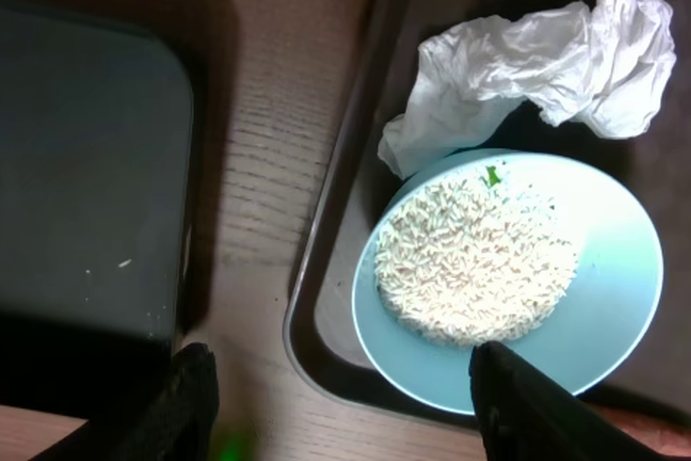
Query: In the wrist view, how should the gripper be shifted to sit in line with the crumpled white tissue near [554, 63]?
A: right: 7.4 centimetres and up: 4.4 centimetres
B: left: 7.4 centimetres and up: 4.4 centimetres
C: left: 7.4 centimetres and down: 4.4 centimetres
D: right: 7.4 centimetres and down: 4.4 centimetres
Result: A
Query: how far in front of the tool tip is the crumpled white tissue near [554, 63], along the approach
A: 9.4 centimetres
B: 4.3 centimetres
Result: A
